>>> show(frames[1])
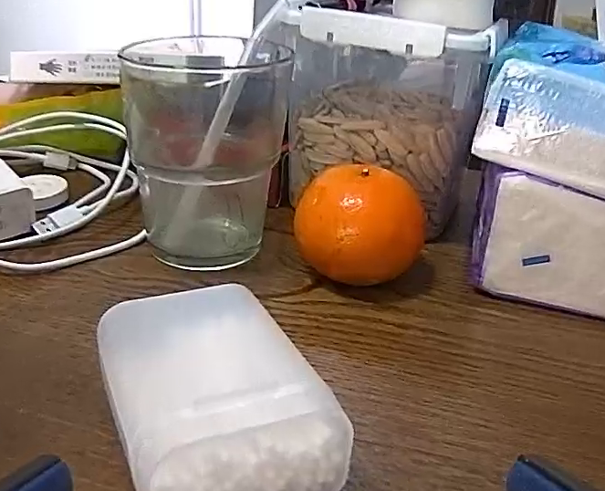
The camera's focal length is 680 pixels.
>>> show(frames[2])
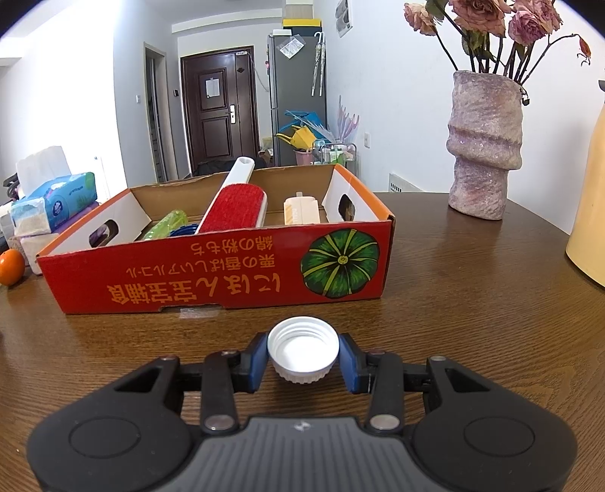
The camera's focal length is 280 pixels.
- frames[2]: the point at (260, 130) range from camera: 402.9cm
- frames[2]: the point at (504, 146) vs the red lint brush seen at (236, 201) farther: the point at (504, 146)
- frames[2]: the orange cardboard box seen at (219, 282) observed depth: 20.6cm
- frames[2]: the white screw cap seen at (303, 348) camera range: 13.4cm
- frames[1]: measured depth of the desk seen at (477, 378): 27.7cm
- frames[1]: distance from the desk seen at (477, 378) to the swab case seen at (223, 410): 12.7cm
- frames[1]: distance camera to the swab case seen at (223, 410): 19.4cm
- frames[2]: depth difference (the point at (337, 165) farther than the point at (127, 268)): 17.7cm
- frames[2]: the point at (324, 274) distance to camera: 21.0cm
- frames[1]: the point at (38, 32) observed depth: 280.8cm
